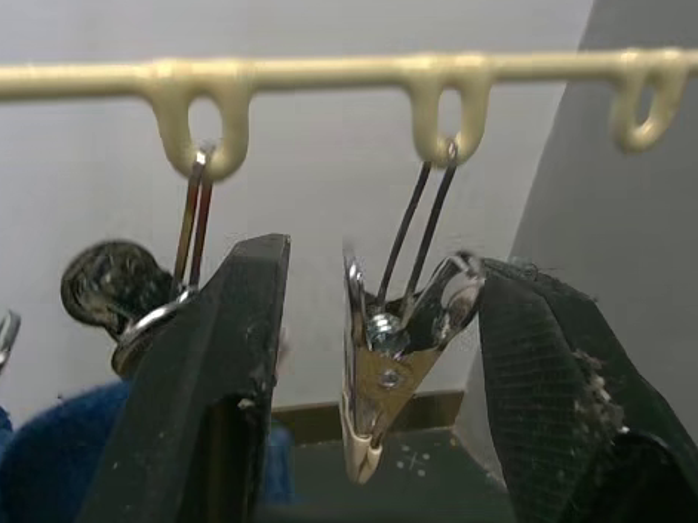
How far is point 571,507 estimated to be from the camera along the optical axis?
7.0 cm

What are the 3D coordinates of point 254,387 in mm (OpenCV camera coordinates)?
(-11, 14, 66)

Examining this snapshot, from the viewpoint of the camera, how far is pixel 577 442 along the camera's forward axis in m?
0.07

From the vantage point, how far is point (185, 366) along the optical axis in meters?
0.07

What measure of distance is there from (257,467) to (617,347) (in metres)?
0.05

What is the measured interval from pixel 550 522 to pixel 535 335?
0.91 inches

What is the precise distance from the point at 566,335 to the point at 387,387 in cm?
5.5

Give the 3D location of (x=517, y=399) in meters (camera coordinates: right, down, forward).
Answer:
(0.023, 0.019, 0.082)

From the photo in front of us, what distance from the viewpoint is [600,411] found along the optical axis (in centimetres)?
6.7

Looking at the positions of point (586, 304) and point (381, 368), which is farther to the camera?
point (381, 368)

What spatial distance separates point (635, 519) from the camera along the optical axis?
0.07 metres

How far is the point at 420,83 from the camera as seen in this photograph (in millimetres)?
123

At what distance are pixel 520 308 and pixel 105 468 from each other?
0.06m

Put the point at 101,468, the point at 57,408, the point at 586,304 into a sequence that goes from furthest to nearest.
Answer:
the point at 57,408 > the point at 586,304 > the point at 101,468

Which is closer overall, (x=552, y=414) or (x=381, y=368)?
(x=552, y=414)

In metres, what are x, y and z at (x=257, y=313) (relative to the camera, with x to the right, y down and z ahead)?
(-0.012, 0.007, 0.076)

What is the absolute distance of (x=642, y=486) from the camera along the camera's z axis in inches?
2.62

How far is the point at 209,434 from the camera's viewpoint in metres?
0.06

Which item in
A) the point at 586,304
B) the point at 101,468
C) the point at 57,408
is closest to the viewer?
the point at 101,468

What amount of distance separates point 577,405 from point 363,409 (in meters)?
0.07

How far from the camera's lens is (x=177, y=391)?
6.6 cm

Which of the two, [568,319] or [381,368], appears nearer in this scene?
[568,319]
